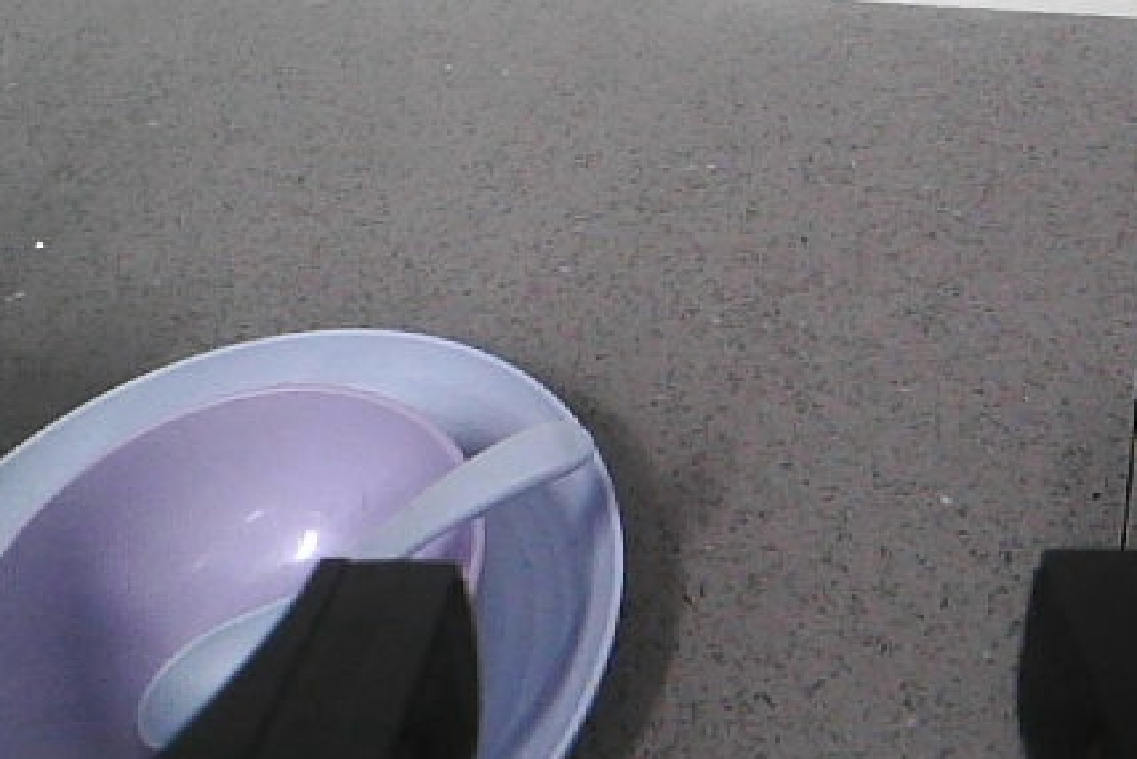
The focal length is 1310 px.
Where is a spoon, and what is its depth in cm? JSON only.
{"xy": [547, 451], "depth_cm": 34.5}
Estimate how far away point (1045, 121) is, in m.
0.556
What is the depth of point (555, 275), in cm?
51.3
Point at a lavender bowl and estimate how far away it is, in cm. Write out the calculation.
Position in the image: (209, 512)
Endpoints: (89, 466), (232, 616)
Apparent size = sqrt((232 - 89)^2 + (616 - 466)^2) = 207 px
True size ≈ 6.1 cm
Depth = focal length * true size / apparent size = 1310 * 6.1 / 207 = 38.6 cm
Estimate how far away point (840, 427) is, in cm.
44.0
